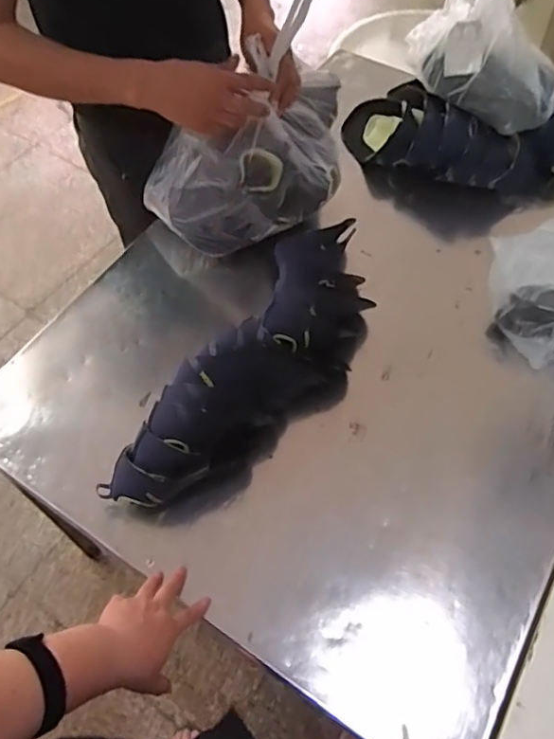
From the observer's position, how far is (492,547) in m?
0.740

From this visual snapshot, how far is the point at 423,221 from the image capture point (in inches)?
45.56

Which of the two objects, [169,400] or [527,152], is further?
[527,152]

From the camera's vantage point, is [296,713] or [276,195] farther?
[296,713]

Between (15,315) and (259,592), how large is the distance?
56.74 inches

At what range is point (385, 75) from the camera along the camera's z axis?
1.345m

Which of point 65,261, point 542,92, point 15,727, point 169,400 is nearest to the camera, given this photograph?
point 15,727

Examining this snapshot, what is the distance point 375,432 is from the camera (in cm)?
80.7

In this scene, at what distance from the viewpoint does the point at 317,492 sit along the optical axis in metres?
0.772

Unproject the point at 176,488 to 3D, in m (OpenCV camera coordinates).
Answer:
(-0.127, 0.150, 0.708)

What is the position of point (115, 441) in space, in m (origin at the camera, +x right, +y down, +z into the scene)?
(-0.231, 0.103, 0.796)

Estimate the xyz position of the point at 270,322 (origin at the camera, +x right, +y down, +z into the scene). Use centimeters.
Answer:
(-1.0, -6.5, 79.4)

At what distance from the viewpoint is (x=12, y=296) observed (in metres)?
1.807

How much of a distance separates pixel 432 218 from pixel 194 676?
1.139 metres

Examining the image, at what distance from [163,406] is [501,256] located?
0.655m

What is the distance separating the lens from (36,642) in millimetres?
468

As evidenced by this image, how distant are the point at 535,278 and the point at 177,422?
65.5 centimetres

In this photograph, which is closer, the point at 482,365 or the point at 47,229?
the point at 482,365

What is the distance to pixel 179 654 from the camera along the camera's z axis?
131.4 cm

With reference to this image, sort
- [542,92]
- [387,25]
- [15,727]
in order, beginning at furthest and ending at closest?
[387,25], [542,92], [15,727]

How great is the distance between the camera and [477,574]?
72.4 cm

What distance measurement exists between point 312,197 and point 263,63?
0.692 ft

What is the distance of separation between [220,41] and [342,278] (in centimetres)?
51.0
